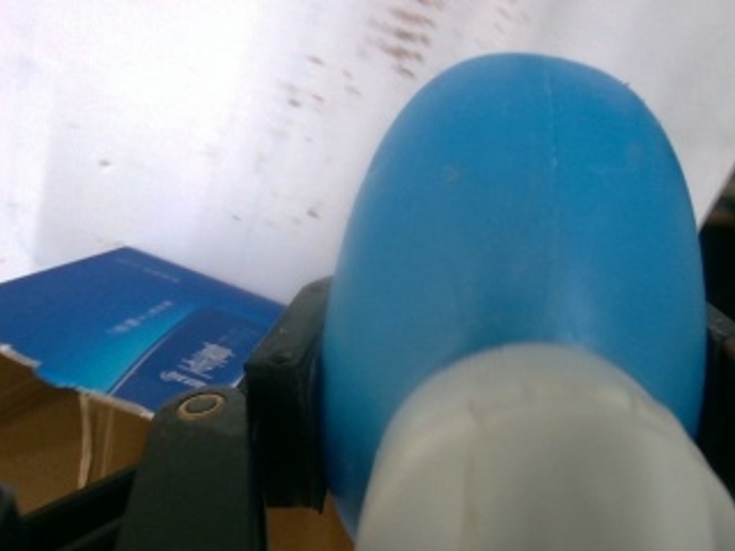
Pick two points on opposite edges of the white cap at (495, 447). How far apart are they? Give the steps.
Physical span ≈ 3.5 cm
Edge pixels: (382, 447), (694, 447)
Span in the image = 694 − 382 = 312 px
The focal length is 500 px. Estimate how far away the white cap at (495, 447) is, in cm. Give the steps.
Depth = focal length × physical span ÷ span in the image = 500 × 3.5 ÷ 312 = 5.6 cm
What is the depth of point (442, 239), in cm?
7.1
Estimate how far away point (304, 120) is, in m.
0.344
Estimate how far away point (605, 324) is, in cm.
6.8
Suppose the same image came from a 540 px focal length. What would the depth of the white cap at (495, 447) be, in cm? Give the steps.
Depth = focal length × physical span ÷ span in the image = 540 × 3.5 ÷ 312 = 6.1 cm
